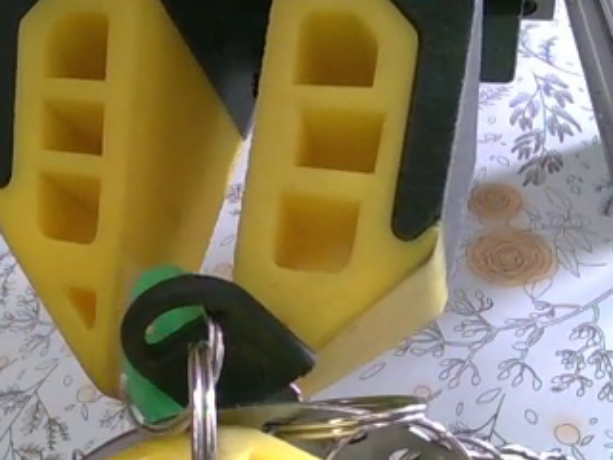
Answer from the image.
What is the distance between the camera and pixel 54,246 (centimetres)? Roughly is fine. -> 11 cm.
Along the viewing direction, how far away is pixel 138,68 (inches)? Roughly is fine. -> 4 in.
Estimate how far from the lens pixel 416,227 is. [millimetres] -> 95 mm.
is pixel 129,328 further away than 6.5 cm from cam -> Yes.
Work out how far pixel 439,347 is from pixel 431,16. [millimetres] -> 258 mm.
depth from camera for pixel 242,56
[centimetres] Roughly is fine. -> 15 cm.
